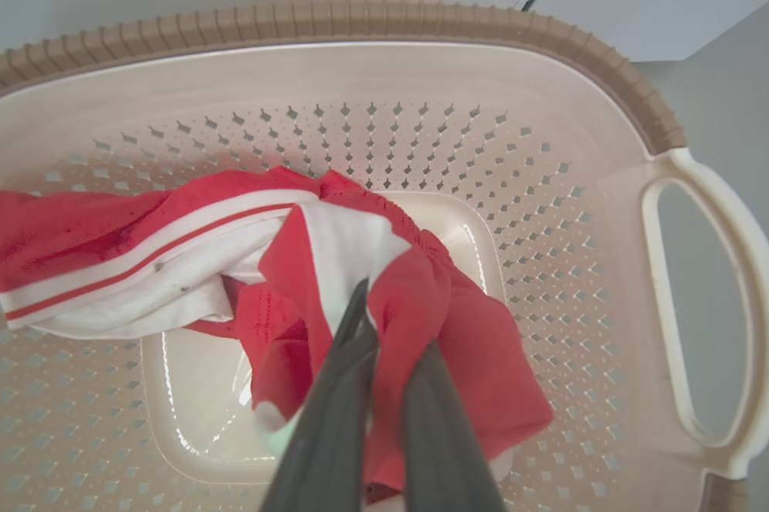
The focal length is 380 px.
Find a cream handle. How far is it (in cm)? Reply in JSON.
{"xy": [727, 454], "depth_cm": 11.9}
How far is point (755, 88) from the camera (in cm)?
31.0
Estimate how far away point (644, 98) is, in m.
0.13
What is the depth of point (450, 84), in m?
0.16
